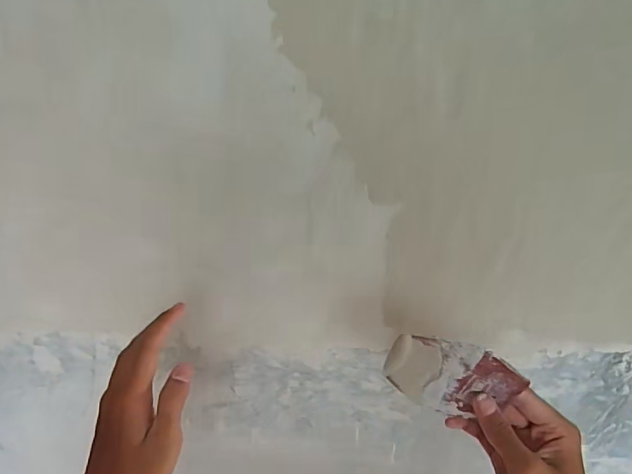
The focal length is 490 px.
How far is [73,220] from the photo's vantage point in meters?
0.48

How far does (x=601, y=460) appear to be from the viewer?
1.693 feet

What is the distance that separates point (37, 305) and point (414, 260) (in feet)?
1.28

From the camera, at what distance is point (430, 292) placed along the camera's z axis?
469mm

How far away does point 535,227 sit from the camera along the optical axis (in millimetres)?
431

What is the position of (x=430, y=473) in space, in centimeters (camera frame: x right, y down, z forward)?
(13.9, 28.6, 55.7)

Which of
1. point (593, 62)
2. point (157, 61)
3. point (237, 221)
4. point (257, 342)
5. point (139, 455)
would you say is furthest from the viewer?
point (257, 342)

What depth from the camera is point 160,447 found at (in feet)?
1.15

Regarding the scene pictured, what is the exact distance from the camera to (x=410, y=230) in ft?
1.48

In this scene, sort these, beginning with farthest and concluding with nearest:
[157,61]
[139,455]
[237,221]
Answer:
[237,221] > [157,61] > [139,455]

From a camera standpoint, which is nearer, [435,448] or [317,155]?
[317,155]

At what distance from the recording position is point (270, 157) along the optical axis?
1.446 feet

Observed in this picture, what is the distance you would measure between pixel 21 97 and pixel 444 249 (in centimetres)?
38.6

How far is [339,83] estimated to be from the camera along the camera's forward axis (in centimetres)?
40.8

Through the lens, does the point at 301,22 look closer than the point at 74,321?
Yes

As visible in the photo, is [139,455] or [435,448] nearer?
[139,455]

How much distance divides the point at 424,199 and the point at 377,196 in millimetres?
41

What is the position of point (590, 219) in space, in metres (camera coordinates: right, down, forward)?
(0.241, -0.014, 0.424)

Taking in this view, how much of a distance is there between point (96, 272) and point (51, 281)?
0.05m

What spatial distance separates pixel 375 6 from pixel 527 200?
19.8 centimetres

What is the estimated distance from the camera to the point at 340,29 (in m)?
0.40

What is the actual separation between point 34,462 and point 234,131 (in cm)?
50.9

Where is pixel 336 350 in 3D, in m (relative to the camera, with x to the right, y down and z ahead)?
(0.022, 0.121, 0.509)
